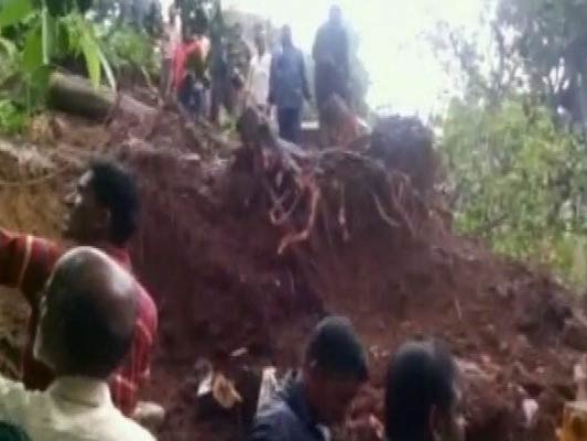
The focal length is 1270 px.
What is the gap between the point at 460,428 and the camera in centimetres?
308

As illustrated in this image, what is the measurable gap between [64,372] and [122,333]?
130mm

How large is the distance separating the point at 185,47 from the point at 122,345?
881 cm

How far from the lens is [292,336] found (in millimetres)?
8172

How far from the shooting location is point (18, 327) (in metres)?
6.50

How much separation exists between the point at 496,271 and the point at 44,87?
7.37m

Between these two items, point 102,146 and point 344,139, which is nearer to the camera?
point 102,146

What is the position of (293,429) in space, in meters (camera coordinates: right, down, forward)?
(0.00, 0.50, 3.04)

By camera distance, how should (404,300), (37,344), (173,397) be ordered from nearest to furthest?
1. (37,344)
2. (173,397)
3. (404,300)

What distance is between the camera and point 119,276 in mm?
2474

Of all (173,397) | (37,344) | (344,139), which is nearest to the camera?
(37,344)

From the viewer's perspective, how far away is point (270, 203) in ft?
27.9

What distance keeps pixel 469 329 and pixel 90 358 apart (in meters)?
6.69

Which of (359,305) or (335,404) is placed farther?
(359,305)

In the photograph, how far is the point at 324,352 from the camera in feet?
10.2

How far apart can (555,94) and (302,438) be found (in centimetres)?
1578

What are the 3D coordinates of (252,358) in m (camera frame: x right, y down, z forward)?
(-0.25, 0.86, 7.90)

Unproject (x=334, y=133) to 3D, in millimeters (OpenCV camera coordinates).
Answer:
(374, -794, 11677)

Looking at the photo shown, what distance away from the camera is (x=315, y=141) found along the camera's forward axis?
38.9ft

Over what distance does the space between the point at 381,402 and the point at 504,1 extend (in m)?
11.9

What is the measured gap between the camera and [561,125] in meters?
16.0

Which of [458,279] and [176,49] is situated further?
[176,49]

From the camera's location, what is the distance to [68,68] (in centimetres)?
1015
